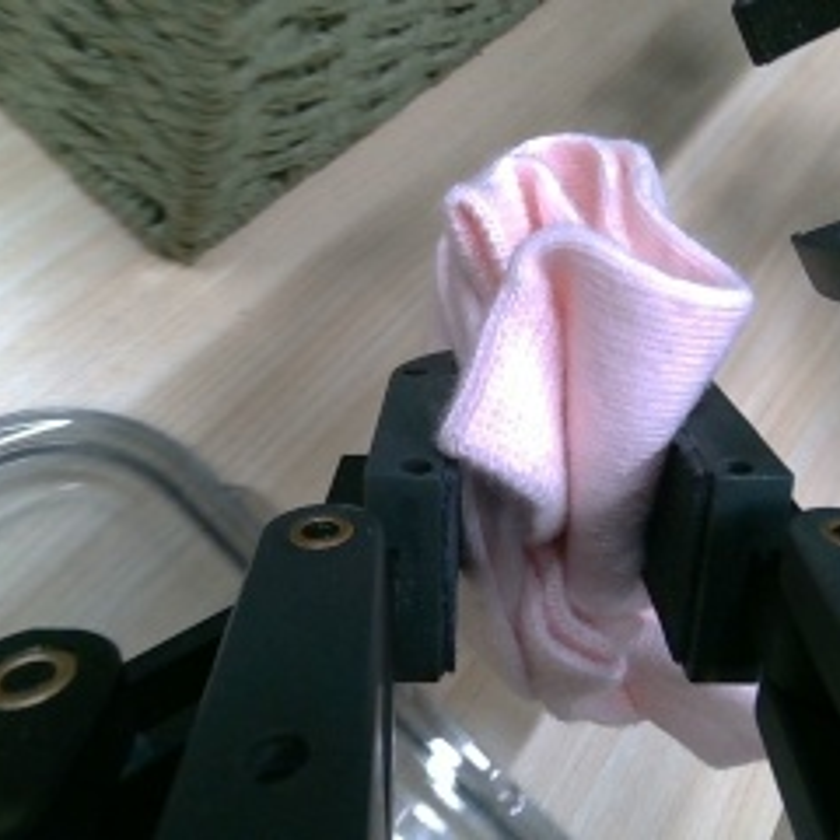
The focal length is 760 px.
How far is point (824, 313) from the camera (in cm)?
23.8
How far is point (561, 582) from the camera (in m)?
0.099
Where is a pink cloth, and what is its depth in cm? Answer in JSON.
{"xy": [593, 309], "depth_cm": 8.4}
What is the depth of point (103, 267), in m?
0.153
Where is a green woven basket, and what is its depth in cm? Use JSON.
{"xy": [190, 99], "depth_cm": 11.6}
